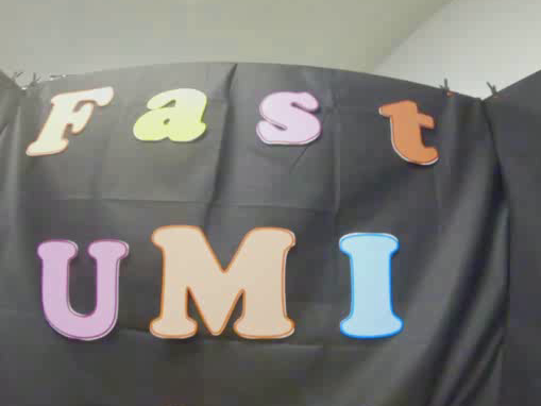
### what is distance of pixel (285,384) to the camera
29.0 inches.

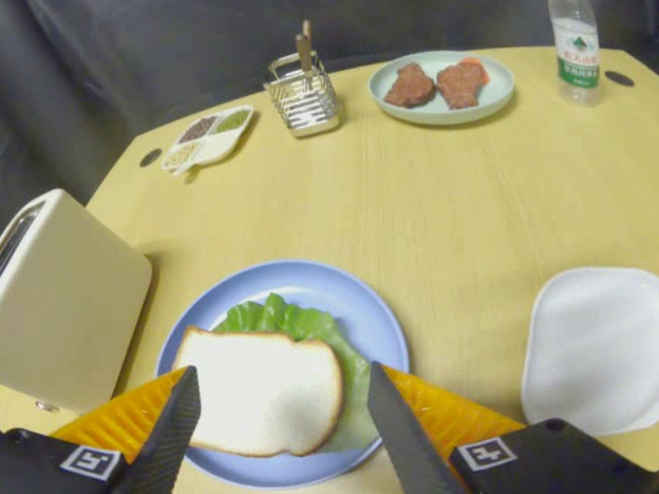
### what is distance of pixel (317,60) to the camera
16.4 inches.

